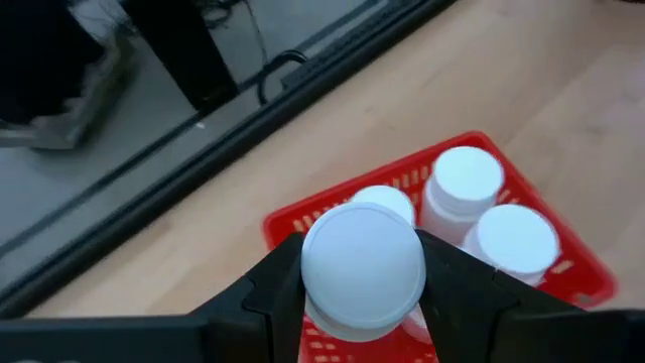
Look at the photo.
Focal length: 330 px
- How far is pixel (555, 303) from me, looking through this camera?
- From the lens, pixel (555, 303) is about 6.1 cm away.
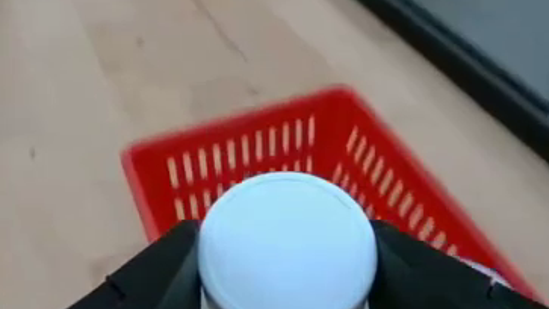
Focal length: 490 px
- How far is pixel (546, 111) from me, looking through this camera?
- From the lens, pixel (546, 111) is about 29.8 cm away.
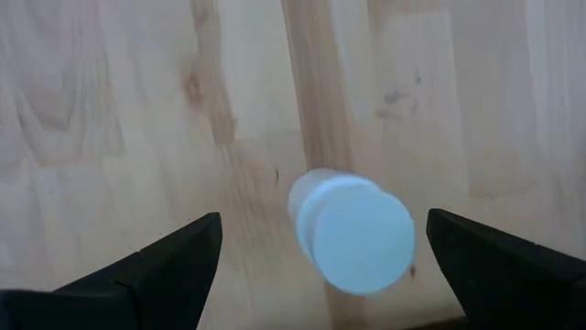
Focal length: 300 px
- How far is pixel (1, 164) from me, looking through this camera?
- From the lens, pixel (1, 164) is about 14.4 cm away.
